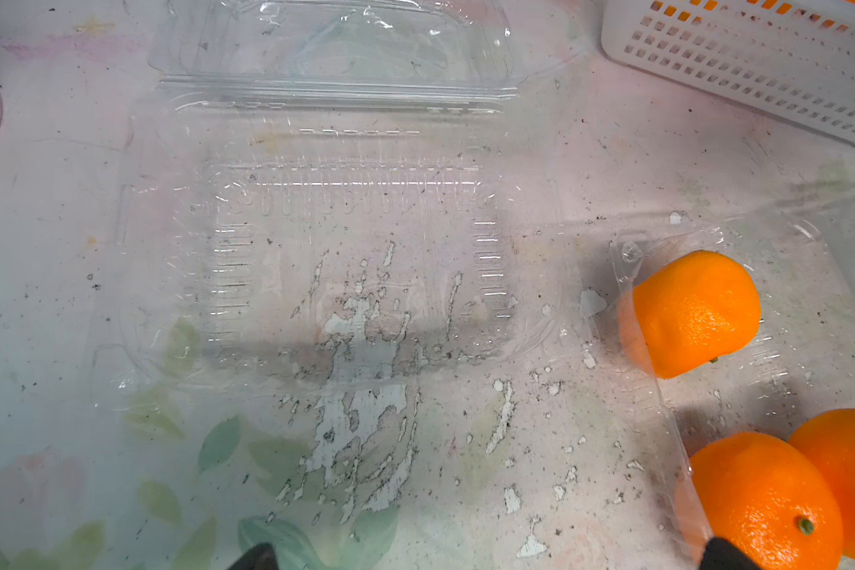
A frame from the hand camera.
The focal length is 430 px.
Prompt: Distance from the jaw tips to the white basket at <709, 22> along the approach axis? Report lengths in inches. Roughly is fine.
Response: 12 inches

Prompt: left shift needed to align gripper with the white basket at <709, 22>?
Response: No

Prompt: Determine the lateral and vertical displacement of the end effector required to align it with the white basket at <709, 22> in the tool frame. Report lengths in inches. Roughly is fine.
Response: 6 inches right; 5 inches up

